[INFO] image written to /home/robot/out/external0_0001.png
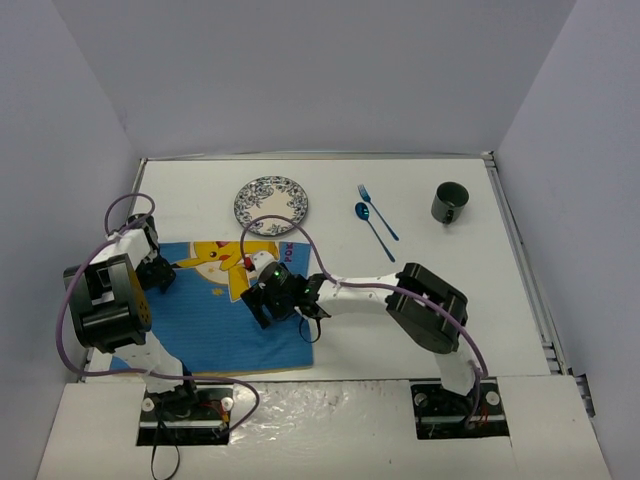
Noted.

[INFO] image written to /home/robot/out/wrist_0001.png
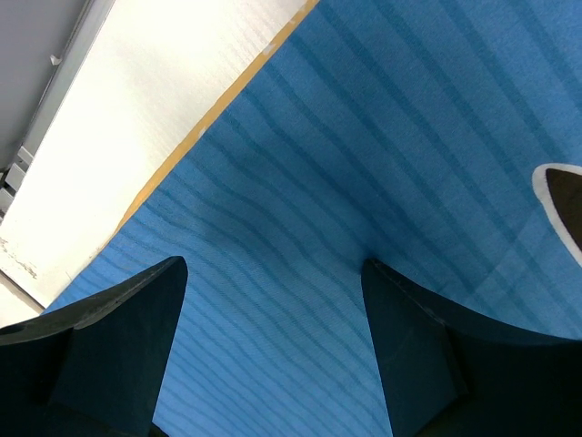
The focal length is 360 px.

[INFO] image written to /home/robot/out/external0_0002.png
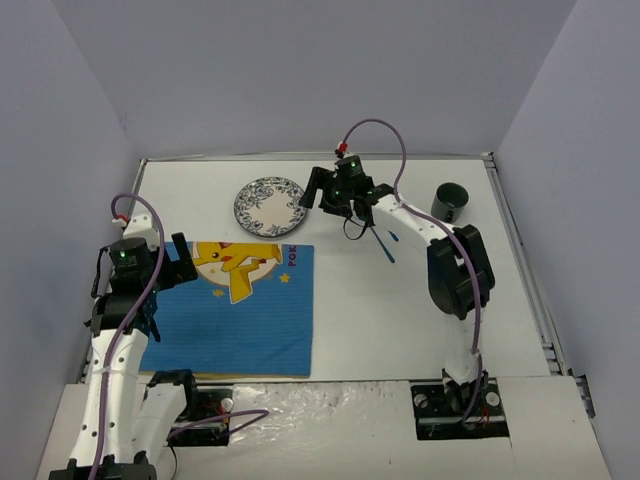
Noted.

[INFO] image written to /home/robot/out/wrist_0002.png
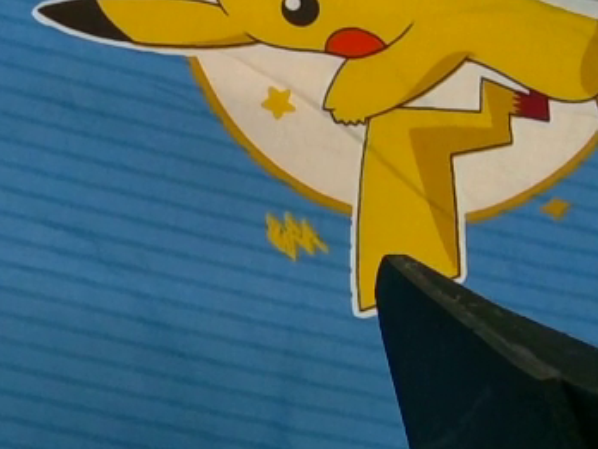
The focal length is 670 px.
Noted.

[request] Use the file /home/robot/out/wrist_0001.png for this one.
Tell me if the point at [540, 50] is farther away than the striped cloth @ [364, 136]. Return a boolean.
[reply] false
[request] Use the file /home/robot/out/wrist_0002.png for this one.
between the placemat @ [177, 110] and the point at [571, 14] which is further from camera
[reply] The point at [571, 14], I'd say.
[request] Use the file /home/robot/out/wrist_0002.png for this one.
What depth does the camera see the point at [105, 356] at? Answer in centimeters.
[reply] I'd estimate 30.8 centimetres.
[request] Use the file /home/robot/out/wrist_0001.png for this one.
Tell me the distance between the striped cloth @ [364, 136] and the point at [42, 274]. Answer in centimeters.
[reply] The distance is about 22.8 centimetres.
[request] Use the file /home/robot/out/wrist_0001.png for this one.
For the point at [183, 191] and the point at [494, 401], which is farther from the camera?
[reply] The farther one is the point at [183, 191].
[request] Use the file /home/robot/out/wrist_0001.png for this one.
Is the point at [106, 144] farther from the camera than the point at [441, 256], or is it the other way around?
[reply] That's the point at [106, 144].
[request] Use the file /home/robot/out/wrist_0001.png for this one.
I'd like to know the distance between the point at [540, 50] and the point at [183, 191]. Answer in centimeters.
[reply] 12.8 centimetres
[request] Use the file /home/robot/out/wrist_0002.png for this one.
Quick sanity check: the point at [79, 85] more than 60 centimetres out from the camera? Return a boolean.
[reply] false
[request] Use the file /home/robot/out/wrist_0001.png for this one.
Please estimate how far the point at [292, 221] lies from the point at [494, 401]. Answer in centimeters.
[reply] Approximately 9.7 centimetres.
